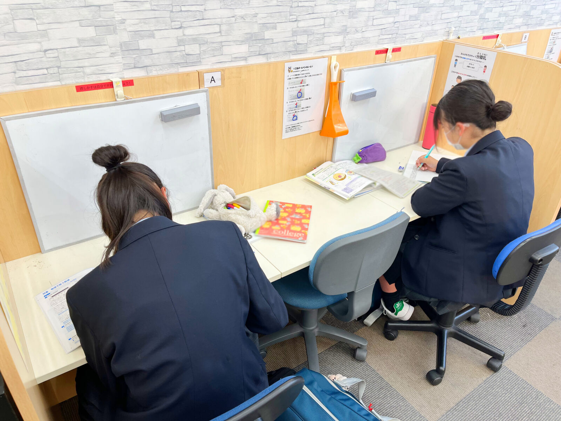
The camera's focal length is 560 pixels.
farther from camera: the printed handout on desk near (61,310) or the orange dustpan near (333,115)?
the orange dustpan
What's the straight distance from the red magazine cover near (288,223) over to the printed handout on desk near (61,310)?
0.78 metres
